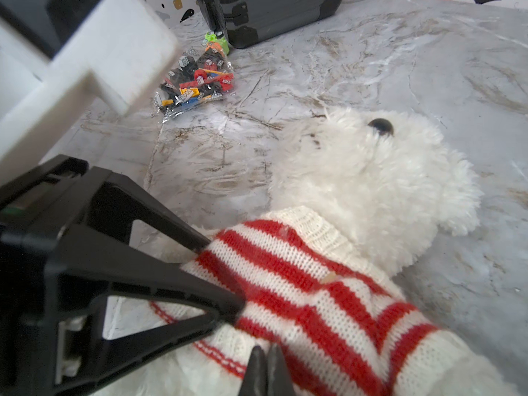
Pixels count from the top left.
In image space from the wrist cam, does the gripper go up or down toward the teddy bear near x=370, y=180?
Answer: Up
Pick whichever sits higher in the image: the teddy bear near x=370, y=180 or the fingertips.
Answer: The teddy bear near x=370, y=180
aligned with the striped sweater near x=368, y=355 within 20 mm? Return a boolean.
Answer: False
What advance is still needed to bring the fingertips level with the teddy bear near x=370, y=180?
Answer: About 67 mm
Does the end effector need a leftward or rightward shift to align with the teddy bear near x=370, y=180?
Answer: Right
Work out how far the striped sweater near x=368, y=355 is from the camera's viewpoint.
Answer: About 98 mm
